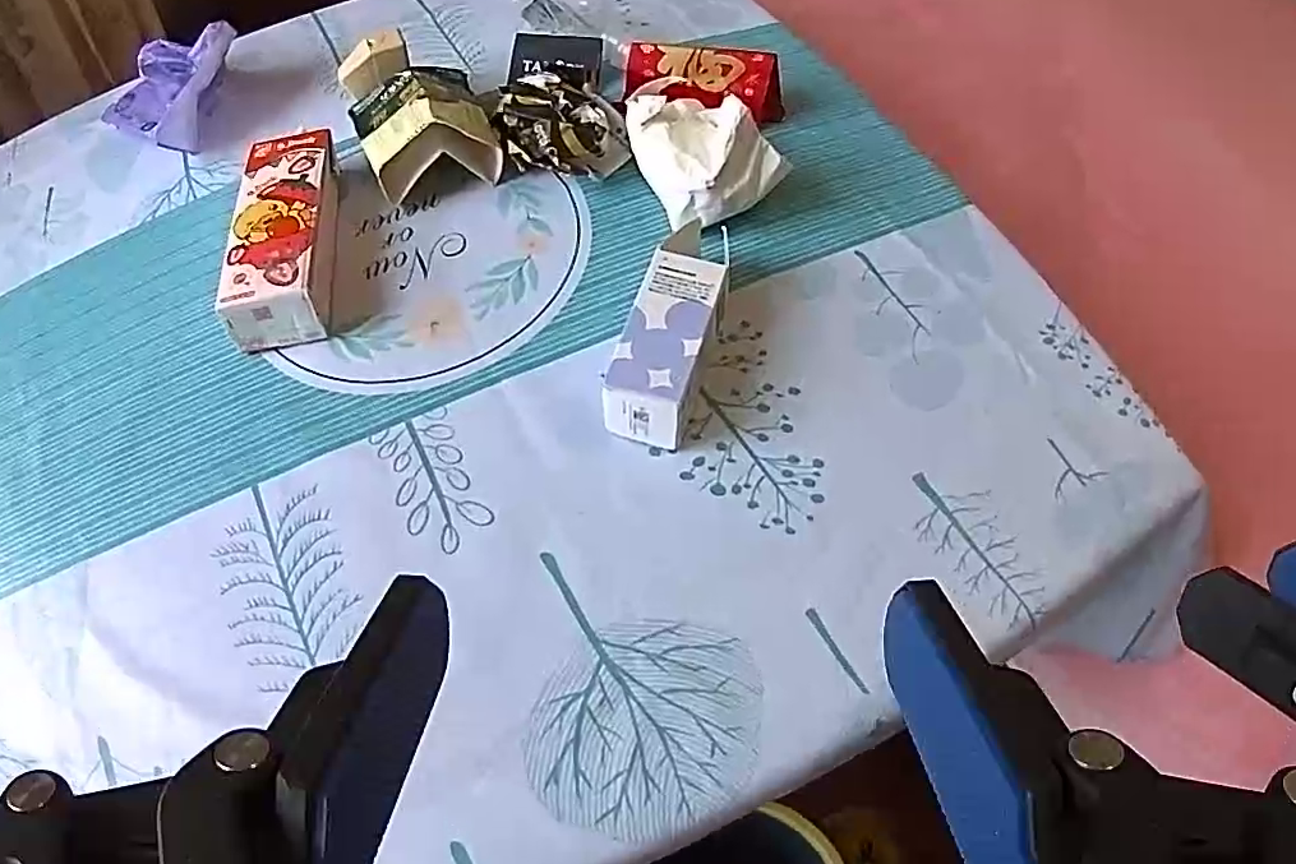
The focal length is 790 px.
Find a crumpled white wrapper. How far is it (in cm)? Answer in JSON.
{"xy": [709, 147], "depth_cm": 38.9}
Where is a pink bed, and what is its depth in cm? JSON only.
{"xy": [1202, 188], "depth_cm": 72.4}
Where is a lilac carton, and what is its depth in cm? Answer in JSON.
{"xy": [662, 355], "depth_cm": 33.4}
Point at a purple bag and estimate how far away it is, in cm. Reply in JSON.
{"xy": [175, 87], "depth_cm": 44.2}
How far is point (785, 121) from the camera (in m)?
0.489
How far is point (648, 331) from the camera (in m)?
0.341
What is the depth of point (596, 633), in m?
0.301
